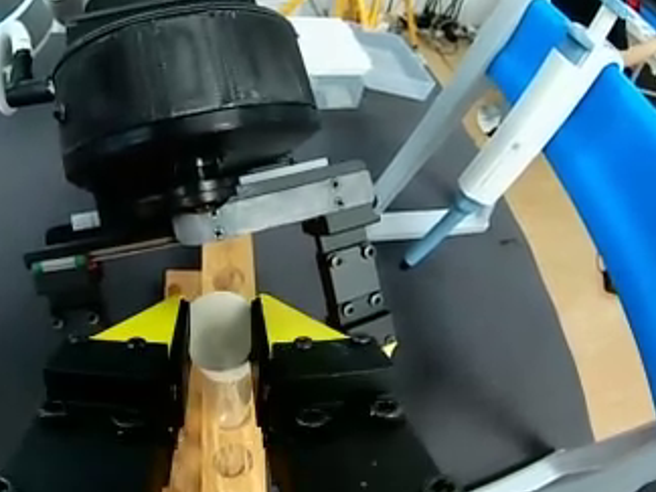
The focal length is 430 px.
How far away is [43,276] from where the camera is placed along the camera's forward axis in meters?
0.129

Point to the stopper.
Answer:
[219, 333]

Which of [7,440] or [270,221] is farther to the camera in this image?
[7,440]

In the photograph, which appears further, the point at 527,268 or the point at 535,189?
the point at 535,189

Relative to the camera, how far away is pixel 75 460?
71mm

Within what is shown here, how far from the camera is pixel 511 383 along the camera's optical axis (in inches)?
14.48

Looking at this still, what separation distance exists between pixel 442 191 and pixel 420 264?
0.352ft

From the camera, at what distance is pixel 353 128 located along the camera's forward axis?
516 mm

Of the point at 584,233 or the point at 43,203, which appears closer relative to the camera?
the point at 43,203

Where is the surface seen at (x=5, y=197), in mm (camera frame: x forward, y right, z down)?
(353, -333, -35)

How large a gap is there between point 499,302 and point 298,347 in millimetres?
355

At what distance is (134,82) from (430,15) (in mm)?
2691

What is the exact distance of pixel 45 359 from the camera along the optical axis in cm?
28.9

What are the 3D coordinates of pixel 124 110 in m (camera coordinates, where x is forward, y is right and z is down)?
(0.071, -0.038, -0.025)

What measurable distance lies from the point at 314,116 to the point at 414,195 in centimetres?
38.8

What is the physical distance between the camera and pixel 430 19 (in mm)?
2290

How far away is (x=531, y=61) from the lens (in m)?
0.236

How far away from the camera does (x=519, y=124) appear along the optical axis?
0.212 meters
